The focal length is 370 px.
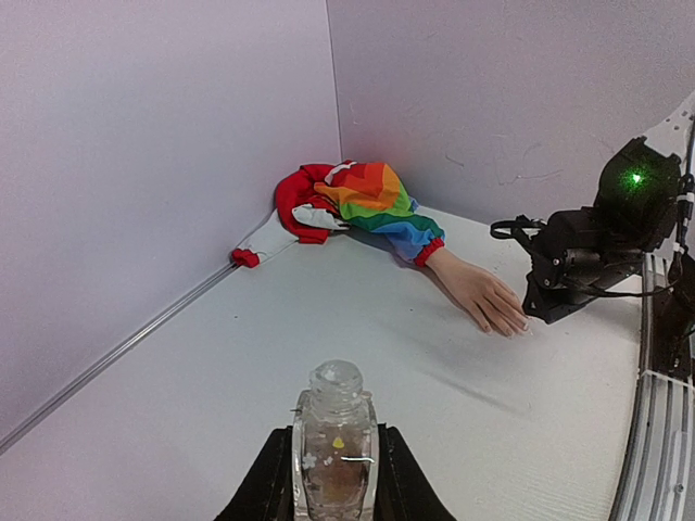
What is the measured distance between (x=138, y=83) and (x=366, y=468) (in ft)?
1.924

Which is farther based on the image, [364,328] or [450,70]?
[450,70]

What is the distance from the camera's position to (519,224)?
436mm

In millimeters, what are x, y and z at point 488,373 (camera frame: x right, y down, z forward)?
(200, 160, 448)

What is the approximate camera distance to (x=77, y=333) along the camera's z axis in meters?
0.493

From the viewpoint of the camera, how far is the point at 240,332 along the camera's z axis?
0.556 metres

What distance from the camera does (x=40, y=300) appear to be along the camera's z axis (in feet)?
1.411

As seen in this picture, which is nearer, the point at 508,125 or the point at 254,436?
the point at 254,436

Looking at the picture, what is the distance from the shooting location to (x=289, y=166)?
0.795 metres

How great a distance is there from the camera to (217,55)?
0.557 meters

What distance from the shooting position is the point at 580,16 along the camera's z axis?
0.436 m

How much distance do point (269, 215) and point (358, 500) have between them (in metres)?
0.758

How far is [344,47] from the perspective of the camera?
2.470 ft

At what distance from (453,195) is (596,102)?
376mm

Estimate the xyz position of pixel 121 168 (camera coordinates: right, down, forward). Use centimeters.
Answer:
(-33.2, -13.0, 49.0)

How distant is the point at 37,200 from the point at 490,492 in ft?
2.219

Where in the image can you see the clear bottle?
(335, 429)

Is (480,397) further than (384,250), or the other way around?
(384,250)
